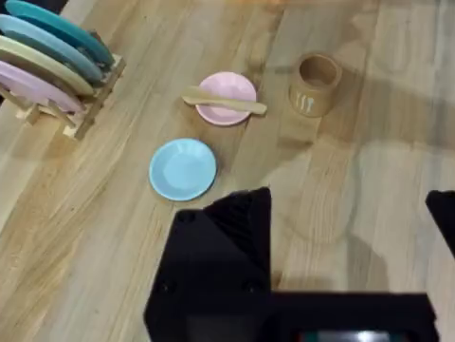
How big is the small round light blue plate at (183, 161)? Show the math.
Actual size ≈ 7.9 cm
Opposite edges: (149, 170), (216, 170)
Size in pixels = 216 − 149 = 67 px
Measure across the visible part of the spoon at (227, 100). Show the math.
Actual size ≈ 10.8 cm
Opposite edges: (182, 94), (266, 106)
Size in pixels = √((266 − 182)² + (106 − 94)²) = 85 px
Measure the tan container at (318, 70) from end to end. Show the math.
Actual size ≈ 7.6 cm
Opposite edges: (304, 115), (323, 54)
Size in pixels = √((323 − 304)² + (115 − 54)²) = 64 px
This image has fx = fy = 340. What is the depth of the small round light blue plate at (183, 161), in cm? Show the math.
Depth = focal length × actual size ÷ size in pixels = 340 × 7.9 ÷ 67 = 40.1 cm
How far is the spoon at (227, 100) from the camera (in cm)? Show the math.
Depth = focal length × actual size ÷ size in pixels = 340 × 10.8 ÷ 85 = 43.2 cm
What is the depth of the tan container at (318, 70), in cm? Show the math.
Depth = focal length × actual size ÷ size in pixels = 340 × 7.6 ÷ 64 = 40.4 cm
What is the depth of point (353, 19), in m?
0.511
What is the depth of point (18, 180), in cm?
41.2
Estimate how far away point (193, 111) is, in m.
0.450
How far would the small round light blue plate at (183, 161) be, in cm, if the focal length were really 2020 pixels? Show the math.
Depth = focal length × actual size ÷ size in pixels = 2020 × 7.9 ÷ 67 = 238.2 cm
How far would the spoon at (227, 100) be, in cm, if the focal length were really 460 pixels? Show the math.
Depth = focal length × actual size ÷ size in pixels = 460 × 10.8 ÷ 85 = 58.4 cm
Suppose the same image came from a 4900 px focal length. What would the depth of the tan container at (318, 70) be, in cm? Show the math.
Depth = focal length × actual size ÷ size in pixels = 4900 × 7.6 ÷ 64 = 581.9 cm
